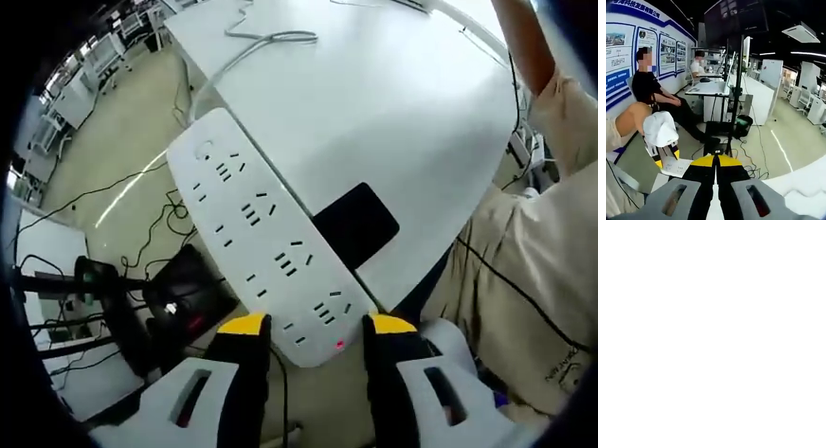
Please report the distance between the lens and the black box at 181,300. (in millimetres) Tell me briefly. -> About 769 millimeters.
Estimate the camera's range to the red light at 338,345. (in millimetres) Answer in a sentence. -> That's 118 millimeters.
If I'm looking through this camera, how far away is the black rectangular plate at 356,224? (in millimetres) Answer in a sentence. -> The depth is 147 millimeters.
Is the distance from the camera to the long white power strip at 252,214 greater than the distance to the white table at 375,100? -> no
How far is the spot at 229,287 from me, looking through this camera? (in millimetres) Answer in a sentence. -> It's about 854 millimeters away.
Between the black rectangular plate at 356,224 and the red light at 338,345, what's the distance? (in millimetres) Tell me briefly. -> About 91 millimeters apart.
